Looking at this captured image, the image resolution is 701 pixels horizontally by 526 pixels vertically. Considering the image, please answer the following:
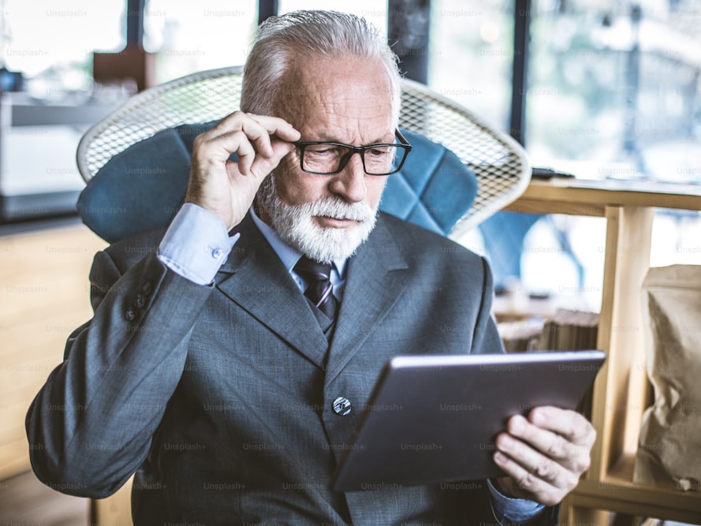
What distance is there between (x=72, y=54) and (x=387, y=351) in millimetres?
4482

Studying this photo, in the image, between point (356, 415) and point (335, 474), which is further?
point (356, 415)

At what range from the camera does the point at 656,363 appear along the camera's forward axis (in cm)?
174

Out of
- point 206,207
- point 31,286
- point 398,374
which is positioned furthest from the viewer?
point 31,286

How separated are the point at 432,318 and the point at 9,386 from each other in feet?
6.85

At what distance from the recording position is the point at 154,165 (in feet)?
5.44

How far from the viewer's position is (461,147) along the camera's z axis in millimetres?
1930

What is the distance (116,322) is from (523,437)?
24.8 inches

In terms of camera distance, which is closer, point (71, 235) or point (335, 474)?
point (335, 474)

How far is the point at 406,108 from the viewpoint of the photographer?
1896mm

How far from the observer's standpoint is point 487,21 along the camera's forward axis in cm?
534

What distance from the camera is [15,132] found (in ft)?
10.2

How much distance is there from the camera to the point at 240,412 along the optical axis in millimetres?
1373

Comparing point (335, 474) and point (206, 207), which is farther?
point (206, 207)

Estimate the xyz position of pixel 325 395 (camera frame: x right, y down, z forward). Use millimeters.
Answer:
(-42, 221, 1390)

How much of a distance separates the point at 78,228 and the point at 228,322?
215 cm

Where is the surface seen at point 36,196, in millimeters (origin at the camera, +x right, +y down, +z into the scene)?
(-1225, -258, 3237)

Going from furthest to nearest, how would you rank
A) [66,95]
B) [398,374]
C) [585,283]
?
[585,283], [66,95], [398,374]

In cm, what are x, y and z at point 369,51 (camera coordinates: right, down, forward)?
(3, -39, 152)

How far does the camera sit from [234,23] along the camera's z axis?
19.1ft

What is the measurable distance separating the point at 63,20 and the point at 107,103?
196cm

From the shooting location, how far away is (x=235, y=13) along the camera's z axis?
19.0ft

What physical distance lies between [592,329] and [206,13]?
456cm
